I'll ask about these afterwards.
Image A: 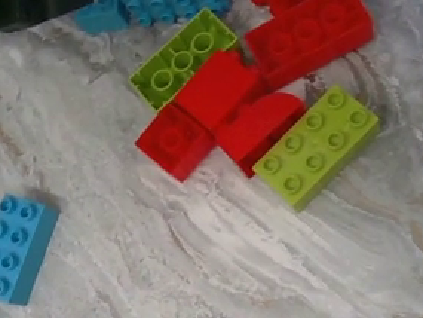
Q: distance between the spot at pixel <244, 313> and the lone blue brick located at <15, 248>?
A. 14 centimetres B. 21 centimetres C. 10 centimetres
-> A
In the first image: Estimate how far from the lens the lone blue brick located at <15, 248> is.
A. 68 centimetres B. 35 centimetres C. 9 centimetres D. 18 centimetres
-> B
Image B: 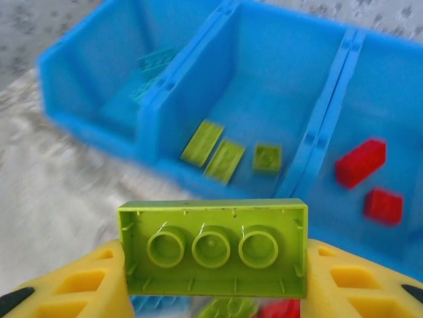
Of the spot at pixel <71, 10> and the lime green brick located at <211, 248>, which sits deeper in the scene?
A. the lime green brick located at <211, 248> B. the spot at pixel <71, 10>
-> B
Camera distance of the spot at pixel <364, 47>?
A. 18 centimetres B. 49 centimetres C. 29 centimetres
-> C
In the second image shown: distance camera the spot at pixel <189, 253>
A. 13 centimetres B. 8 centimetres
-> B
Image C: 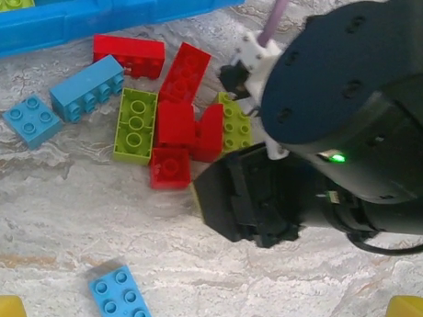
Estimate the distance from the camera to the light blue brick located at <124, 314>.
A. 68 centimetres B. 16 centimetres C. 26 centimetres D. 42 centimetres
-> C
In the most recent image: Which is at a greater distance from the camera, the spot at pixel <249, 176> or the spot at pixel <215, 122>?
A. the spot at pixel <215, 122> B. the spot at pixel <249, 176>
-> A
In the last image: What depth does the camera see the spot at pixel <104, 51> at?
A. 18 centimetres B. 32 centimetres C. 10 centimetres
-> B
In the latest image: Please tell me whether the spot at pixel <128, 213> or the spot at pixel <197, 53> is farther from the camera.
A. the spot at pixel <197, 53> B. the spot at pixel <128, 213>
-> A
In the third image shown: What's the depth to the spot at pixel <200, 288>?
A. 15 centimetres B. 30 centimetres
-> B
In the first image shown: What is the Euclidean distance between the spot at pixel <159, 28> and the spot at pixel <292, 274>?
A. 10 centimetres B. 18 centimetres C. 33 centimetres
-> B
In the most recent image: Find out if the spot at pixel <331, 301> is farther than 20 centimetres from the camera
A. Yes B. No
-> A
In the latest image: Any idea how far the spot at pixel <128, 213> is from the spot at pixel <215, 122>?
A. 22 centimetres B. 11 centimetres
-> B
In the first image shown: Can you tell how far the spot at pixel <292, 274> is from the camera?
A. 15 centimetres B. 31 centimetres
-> B
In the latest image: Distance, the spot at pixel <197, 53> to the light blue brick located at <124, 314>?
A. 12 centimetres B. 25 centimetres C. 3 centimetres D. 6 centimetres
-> B
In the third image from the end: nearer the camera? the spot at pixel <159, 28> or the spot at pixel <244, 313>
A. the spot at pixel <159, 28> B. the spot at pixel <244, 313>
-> B
